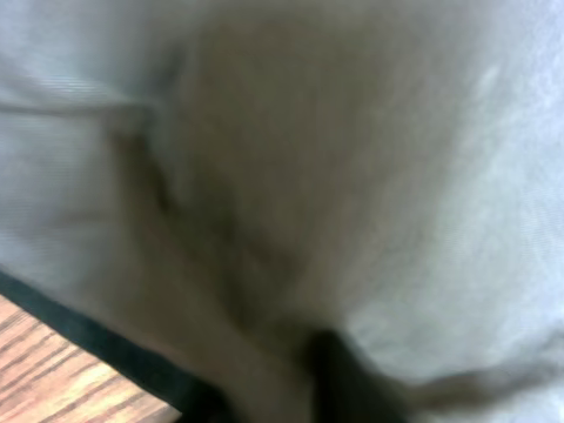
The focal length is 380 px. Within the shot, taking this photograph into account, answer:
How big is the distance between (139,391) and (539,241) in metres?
0.14

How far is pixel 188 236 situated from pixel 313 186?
0.129 feet

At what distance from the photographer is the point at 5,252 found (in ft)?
0.35

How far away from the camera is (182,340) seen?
11.9 centimetres

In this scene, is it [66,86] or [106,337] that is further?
[106,337]

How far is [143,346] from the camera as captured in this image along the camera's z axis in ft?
0.39

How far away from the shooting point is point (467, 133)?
113 mm

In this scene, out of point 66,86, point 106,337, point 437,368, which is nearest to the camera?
point 66,86

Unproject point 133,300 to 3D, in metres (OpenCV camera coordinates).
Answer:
(-0.044, 0.026, 0.114)

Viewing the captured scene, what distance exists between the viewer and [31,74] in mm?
94

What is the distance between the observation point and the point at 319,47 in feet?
0.33

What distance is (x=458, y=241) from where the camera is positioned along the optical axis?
0.12m

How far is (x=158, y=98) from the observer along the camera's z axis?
10.1 cm

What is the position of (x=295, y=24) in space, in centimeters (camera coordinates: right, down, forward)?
(0.4, -4.9, 9.9)

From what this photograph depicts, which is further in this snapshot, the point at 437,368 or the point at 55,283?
the point at 437,368

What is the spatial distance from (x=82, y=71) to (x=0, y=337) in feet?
0.27

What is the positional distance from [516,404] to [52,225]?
0.580 feet

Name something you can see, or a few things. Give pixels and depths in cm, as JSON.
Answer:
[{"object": "grey shorts", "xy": [449, 176], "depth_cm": 11.7}, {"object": "black T-shirt", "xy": [73, 331], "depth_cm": 11.6}]
